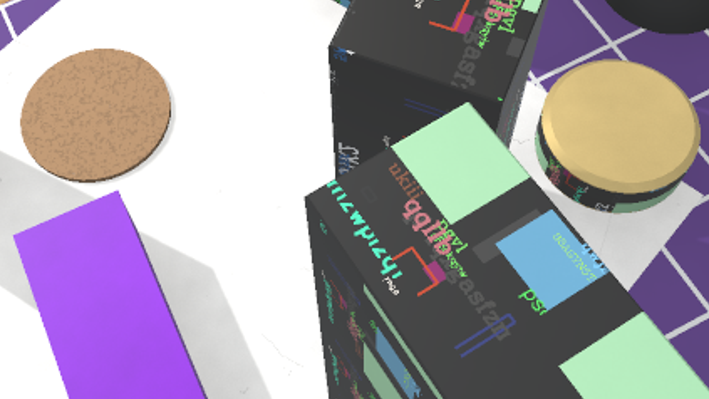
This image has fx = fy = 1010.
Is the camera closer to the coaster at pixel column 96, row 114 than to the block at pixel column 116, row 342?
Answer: No.
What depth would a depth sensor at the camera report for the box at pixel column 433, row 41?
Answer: The box at pixel column 433, row 41 has a depth from the camera of 0.40 meters.
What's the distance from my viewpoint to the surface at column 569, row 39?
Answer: Relative to the camera, the surface at column 569, row 39 sits at a depth of 0.64 meters.
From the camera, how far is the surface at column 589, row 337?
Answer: Measured from the camera, the surface at column 589, row 337 is 0.26 meters away.
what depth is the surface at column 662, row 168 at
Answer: The z-distance from the camera to the surface at column 662, row 168 is 0.56 meters.
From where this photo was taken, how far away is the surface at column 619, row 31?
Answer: The surface at column 619, row 31 sits 0.64 meters from the camera.
